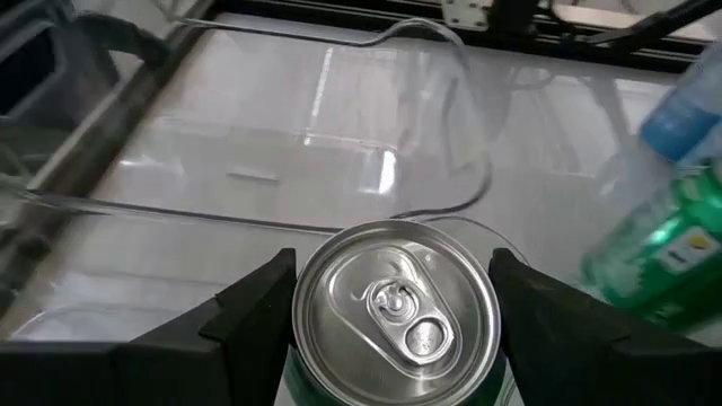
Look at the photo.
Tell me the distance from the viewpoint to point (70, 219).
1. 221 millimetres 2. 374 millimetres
1

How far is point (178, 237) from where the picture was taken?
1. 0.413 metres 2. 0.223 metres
2

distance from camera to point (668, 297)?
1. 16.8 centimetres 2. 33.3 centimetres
1

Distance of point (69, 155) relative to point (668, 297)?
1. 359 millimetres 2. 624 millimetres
1

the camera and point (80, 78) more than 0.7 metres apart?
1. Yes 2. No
2

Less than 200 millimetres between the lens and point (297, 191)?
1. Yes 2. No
2

